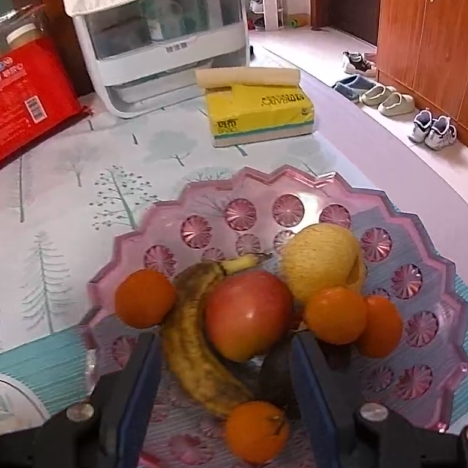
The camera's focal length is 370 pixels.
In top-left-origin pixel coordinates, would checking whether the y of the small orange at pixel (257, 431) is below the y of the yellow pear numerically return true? no
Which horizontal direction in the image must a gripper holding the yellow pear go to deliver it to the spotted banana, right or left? left
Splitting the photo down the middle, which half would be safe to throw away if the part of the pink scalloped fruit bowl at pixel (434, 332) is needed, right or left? left
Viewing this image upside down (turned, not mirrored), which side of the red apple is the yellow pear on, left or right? left
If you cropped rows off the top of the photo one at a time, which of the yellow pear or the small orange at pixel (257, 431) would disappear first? the yellow pear
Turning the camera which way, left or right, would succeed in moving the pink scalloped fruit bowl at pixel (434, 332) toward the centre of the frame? right
